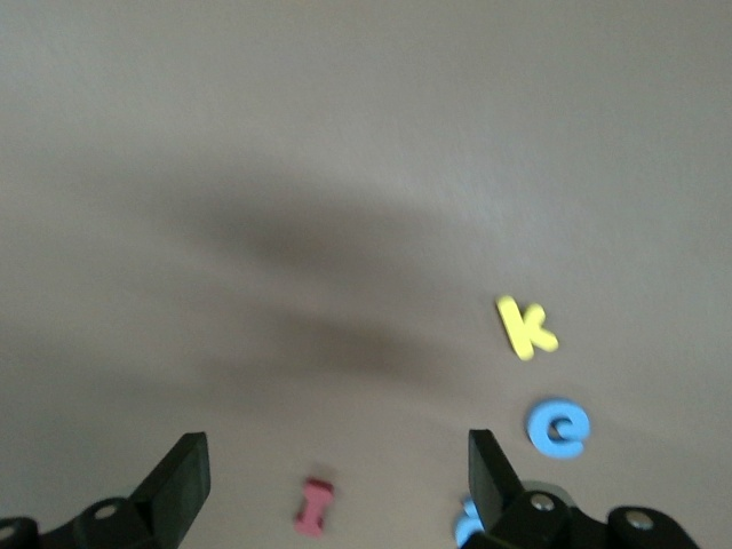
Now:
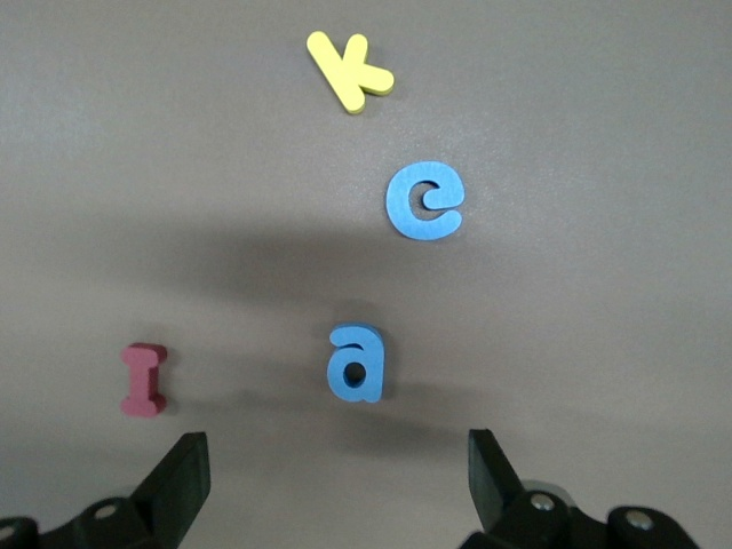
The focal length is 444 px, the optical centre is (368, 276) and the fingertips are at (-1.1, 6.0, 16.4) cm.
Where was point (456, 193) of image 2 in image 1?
[583, 431]
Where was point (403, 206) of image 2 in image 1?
[542, 430]
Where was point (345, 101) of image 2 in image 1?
[517, 348]
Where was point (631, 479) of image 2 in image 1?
out of view
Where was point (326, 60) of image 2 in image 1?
[512, 321]
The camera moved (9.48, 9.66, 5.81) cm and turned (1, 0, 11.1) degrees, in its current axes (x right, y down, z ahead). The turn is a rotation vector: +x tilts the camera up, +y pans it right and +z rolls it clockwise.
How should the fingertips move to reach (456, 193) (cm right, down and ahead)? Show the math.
Same point in image 1: (583, 431)
Lens distortion: small
Corrected for the turn = (583, 431) rotated by (-1, 0, -11.1) degrees = (611, 395)
Shift in y = 395 - 193 = 202 px
Pixels from centre = 395 - 276 = 119 px
Depth = (focal length × move down - pixels from centre × move ahead) / shift = (444 × 9.66 - 119 × 5.81) / 202 = (4289.04 - 691.39) / 202 = 3597.65 / 202 = 17.8 cm
Right of the camera = (x - centre x) × depth / focal length = (456 - 368) × 17.8 / 444 = 3.5 cm
Down from the camera = (y - centre y) × depth / focal length = (193 - 276) × 17.8 / 444 = -3.3 cm
From the fingertips = (right, down, depth) - fingertips = (3.5, -3.3, 17.8) - (-1.1, 6.0, 16.4) = (4.6, -9.3, 1.4) cm
Is that point where the fingertips would close? no
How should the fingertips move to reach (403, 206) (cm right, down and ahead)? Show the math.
Same point in image 1: (542, 430)
Lens distortion: small
Corrected for the turn = (542, 430) rotated by (-1, 0, -11.1) degrees = (570, 402)
Shift in y = 402 - 206 = 196 px
Pixels from centre = 402 - 276 = 126 px
Depth = (focal length × move down - pixels from centre × move ahead) / shift = (444 × 9.66 - 126 × 5.81) / 196 = (4289.04 - 732.06) / 196 = 3556.98 / 196 = 18.1 cm
Right of the camera = (x - centre x) × depth / focal length = (403 - 368) × 18.1 / 444 = 1.4 cm
Down from the camera = (y - centre y) × depth / focal length = (206 - 276) × 18.1 / 444 = -2.9 cm
From the fingertips = (right, down, depth) - fingertips = (1.4, -2.9, 18.1) - (-1.1, 6.0, 16.4) = (2.5, -8.9, 1.7) cm
Is that point where the fingertips would close? no
